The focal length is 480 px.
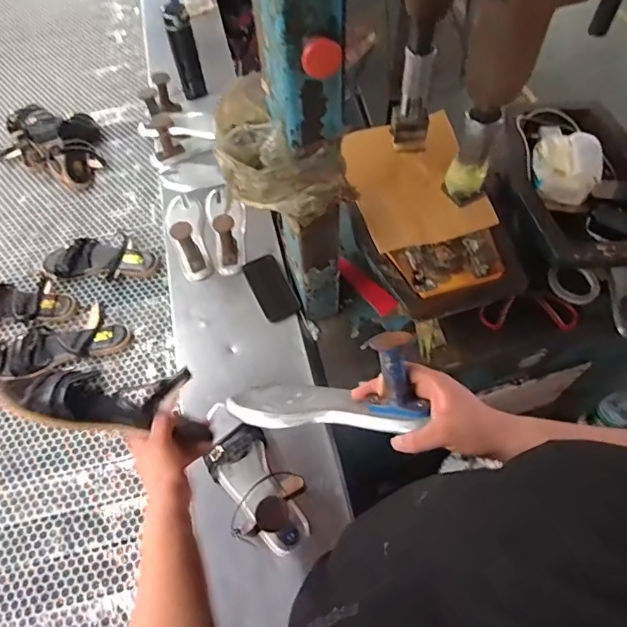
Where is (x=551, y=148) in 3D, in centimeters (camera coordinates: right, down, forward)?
(47.7, -33.1, 95.5)

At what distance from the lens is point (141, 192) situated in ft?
3.799

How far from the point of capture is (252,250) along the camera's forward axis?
3.354 feet

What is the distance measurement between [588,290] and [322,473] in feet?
2.182

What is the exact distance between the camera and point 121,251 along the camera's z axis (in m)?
1.054

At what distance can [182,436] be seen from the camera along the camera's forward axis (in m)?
0.589

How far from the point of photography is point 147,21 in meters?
1.503

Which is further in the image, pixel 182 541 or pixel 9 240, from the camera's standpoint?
pixel 9 240

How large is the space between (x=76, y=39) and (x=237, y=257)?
111.1 centimetres

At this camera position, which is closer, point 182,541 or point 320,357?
point 182,541

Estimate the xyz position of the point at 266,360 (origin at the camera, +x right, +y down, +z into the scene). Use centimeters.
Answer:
(-8.9, 9.0, 90.4)

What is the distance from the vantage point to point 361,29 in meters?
1.833

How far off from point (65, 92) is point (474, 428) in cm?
149.0

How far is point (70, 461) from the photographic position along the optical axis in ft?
2.733

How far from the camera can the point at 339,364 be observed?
3.047 ft

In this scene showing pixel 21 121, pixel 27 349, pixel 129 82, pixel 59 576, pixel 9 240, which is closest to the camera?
pixel 59 576

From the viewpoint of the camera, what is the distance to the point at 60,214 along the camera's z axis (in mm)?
1153

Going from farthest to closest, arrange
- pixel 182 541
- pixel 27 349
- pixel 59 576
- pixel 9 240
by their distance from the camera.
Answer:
pixel 9 240 → pixel 27 349 → pixel 59 576 → pixel 182 541

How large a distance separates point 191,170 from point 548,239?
2.627 ft

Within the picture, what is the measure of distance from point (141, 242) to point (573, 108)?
0.972 meters

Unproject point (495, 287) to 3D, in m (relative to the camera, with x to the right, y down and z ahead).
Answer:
(0.345, -0.049, 0.903)

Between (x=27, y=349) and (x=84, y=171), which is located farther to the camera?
(x=84, y=171)

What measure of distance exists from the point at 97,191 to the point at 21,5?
1118mm
